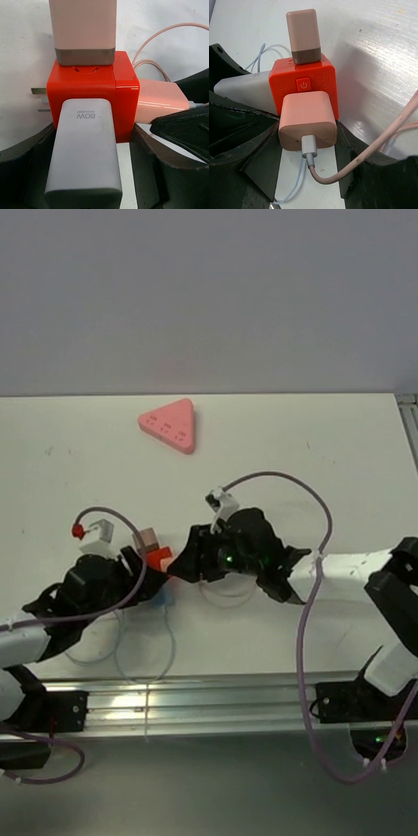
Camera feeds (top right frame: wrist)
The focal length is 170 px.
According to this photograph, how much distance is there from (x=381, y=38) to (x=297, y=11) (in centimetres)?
9.6

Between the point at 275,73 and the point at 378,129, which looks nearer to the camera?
the point at 275,73

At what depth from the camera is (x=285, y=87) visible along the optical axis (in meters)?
0.149

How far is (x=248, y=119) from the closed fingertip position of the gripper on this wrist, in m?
0.054

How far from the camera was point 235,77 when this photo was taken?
6.53 inches

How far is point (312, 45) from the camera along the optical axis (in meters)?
0.148

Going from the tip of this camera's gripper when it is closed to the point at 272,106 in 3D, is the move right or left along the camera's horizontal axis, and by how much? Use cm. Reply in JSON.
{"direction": "left", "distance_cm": 3.5}

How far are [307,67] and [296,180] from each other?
7.07 inches

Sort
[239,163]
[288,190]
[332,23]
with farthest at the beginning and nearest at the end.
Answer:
[288,190] → [332,23] → [239,163]

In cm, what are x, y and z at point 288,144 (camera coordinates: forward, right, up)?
(12.8, -1.9, -3.0)

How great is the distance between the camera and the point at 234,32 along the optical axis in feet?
1.361

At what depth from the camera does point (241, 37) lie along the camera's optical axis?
0.386 meters

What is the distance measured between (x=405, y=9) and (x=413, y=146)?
134mm

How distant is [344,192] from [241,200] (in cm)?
5.1

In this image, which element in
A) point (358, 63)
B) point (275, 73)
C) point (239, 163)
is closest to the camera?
point (239, 163)

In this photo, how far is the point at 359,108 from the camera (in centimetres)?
19.4

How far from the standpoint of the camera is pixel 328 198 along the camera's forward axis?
21.5 centimetres

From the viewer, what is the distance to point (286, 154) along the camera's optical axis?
0.269 m

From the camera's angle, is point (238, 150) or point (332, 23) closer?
point (238, 150)

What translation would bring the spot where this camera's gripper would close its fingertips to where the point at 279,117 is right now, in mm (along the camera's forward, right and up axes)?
(13, -28, 6)

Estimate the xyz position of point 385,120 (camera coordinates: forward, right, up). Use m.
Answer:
(0.174, 0.074, -0.017)

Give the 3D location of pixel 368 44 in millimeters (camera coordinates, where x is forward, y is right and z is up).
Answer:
(191, 62, 68)

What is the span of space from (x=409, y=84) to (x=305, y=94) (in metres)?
0.101

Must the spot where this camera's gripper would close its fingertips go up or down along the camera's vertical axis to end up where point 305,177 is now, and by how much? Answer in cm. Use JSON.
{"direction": "down", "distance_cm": 8.5}

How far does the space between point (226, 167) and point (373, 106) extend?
0.523 feet

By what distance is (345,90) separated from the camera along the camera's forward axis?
0.207 m

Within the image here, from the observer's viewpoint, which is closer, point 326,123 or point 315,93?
point 326,123
